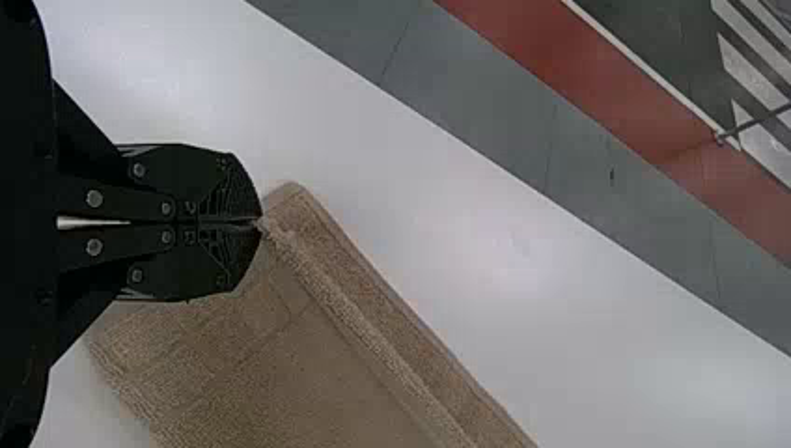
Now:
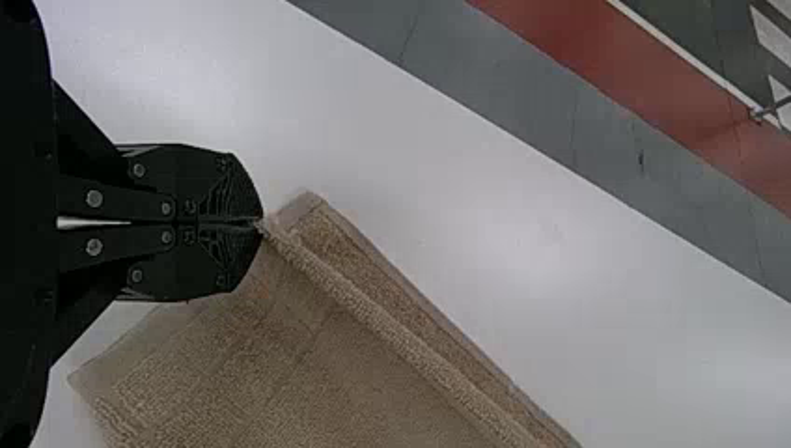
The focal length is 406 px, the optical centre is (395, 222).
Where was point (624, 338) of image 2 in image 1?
[575, 343]
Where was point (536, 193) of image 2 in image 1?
[504, 213]
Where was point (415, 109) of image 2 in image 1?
[401, 135]
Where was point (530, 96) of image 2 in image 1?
[510, 110]
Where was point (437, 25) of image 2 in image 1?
[424, 37]
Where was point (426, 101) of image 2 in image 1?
[411, 128]
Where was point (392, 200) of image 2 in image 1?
[378, 217]
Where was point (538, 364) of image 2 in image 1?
[499, 363]
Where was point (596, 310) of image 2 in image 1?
[552, 318]
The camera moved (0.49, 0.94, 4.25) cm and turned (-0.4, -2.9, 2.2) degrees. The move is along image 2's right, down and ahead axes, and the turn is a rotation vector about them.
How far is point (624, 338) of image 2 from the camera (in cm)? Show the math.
Match in image 1: (575, 343)
Lens distortion: small
With the camera's turn undone = (575, 343) rotated by (0.4, 2.9, -2.2) degrees = (604, 335)
Shift in x = 604 - 624 = -20 px
Pixels from centre = 604 - 395 = 209 px
Depth = (focal length * move right - pixels from centre * move ahead) / shift = (406 * 0.49 - 209 * 4.25) / (-20) = (198.94 - 888.25) / (-20) = -689.31 / (-20) = 34.5 cm
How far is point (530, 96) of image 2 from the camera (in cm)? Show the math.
Match in image 1: (510, 110)
Lens distortion: small
With the camera's turn undone = (510, 110) rotated by (0.4, 2.9, -2.2) degrees = (528, 100)
Shift in y = 100 - 96 = 4 px, too small to triangulate
Depth by eye ≈ 177.5 cm
